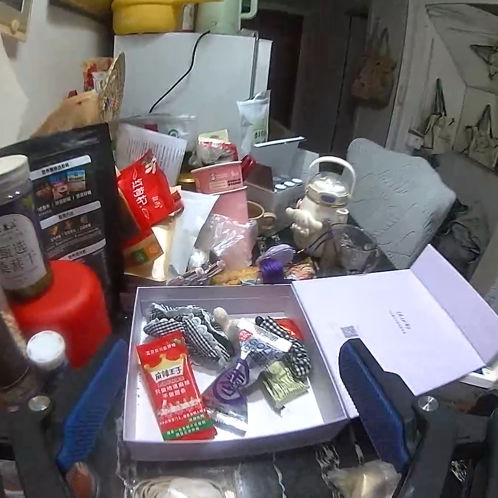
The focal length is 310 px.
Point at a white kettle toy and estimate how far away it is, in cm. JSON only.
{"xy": [327, 193], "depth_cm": 52.4}
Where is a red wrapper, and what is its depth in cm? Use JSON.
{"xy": [180, 410], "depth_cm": 30.0}
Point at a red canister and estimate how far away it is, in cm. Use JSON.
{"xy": [71, 309], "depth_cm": 24.1}
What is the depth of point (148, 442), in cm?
23.4
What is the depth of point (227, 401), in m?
0.304
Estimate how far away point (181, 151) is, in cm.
52.9
